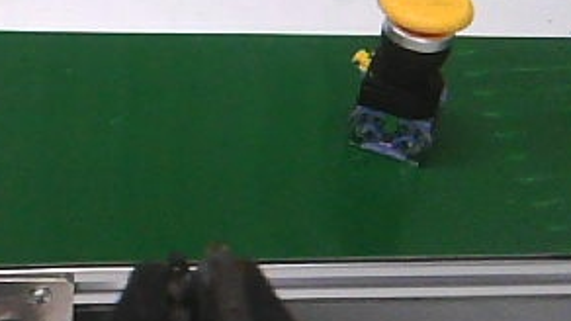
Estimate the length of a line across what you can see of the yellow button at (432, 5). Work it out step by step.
Real size: about 3.8 cm
Edge pixels: (380, 5), (472, 5)
Size in pixels = 472 - 380 = 92 px
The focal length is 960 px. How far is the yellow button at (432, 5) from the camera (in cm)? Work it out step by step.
Depth = focal length * real size / size in pixels = 960 * 3.8 / 92 = 39.7 cm
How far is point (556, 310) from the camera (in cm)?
45.9
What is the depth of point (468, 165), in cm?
42.3
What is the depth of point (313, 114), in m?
0.443
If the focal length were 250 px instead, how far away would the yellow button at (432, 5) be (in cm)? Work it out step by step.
Depth = focal length * real size / size in pixels = 250 * 3.8 / 92 = 10.3 cm
